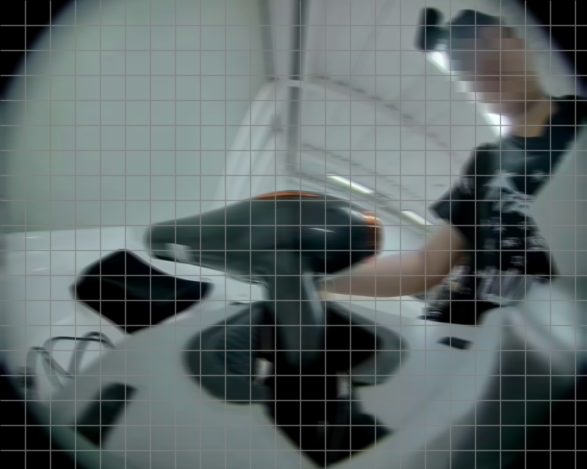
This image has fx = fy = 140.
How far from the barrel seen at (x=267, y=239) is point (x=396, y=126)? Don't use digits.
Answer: two hundred fifty-seven centimetres
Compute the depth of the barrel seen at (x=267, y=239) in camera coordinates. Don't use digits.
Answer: ten centimetres
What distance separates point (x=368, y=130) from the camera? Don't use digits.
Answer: one hundred seventy-nine centimetres
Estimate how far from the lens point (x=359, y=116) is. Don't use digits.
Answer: one hundred fifty-eight centimetres
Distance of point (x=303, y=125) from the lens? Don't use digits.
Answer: two hundred ten centimetres
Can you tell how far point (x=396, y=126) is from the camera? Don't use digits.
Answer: one hundred forty-seven centimetres
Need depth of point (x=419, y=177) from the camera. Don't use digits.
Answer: two hundred twenty-eight centimetres
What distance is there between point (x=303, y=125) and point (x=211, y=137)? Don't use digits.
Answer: one hundred ninety-six centimetres
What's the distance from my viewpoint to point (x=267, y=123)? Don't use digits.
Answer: one hundred twenty-five centimetres
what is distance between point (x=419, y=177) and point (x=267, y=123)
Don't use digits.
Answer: three hundred ten centimetres
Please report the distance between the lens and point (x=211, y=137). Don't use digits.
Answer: seventy-eight centimetres
